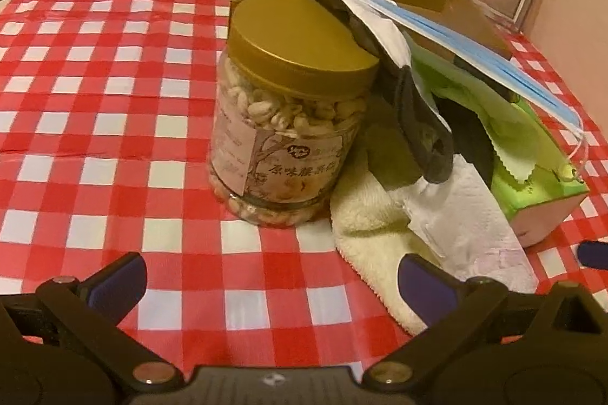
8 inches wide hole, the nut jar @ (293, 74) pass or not Yes
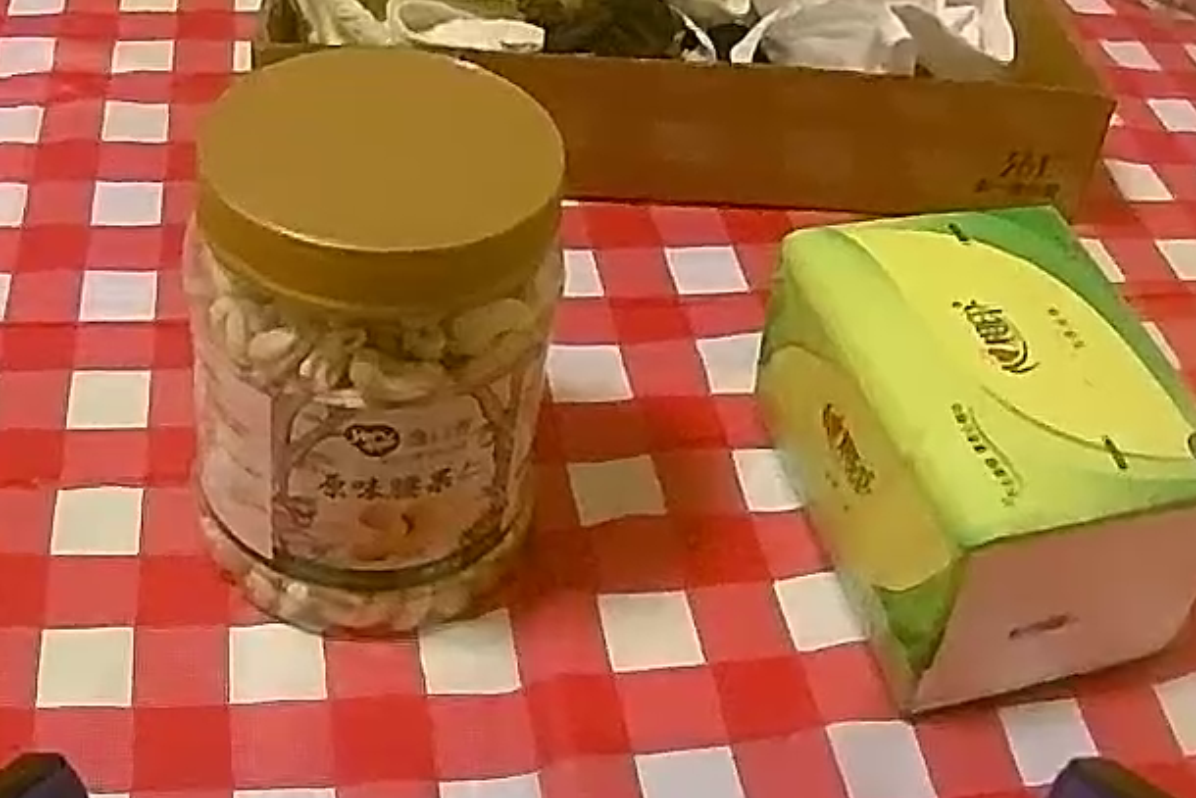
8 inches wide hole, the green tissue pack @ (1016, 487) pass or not Yes
